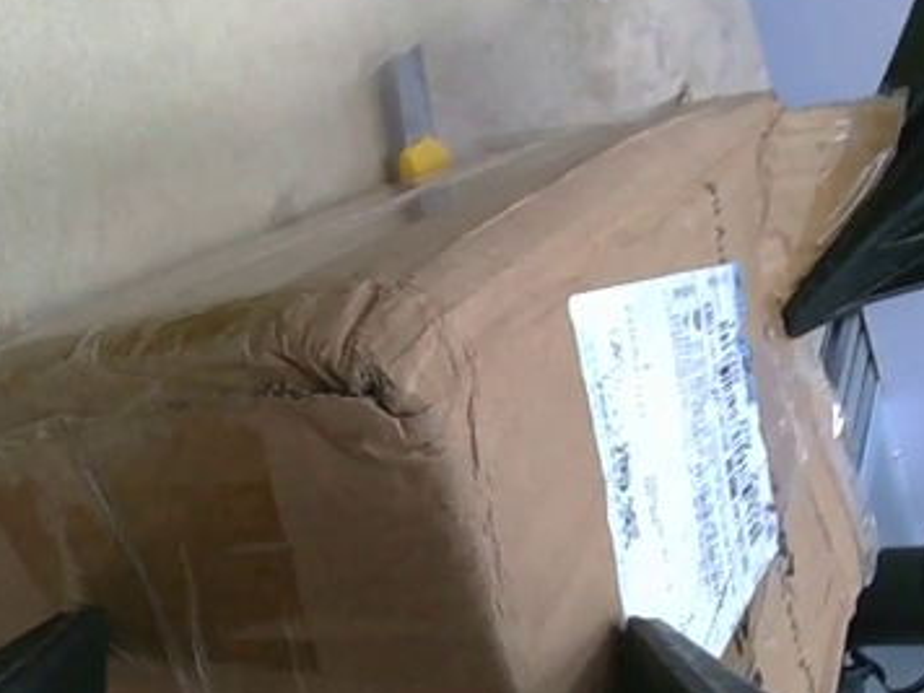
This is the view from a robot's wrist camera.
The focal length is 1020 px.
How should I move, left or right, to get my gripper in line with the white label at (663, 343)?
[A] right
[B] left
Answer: A
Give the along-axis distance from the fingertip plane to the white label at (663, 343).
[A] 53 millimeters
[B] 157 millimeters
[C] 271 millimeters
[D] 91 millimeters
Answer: A
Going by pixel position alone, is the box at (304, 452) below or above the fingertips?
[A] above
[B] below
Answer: A
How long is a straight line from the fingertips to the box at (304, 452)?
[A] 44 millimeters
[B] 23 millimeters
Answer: A
